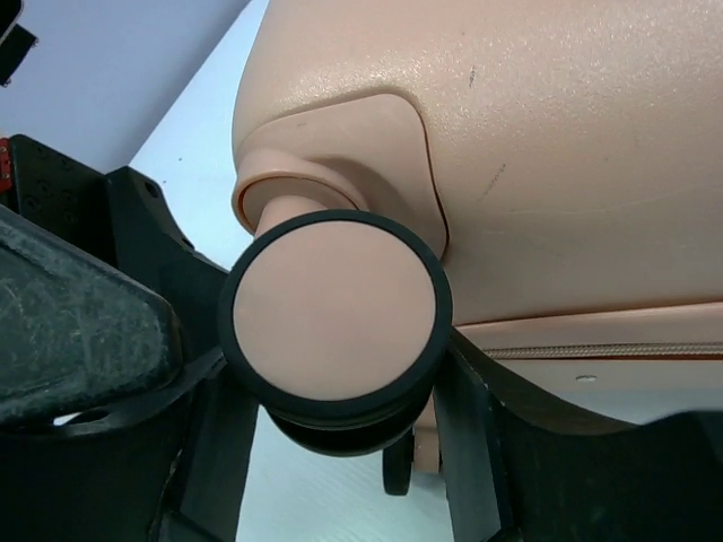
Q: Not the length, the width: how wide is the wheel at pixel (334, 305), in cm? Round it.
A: Maybe 6 cm.
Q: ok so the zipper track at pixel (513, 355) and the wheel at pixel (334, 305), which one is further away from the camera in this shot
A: Probably the zipper track.
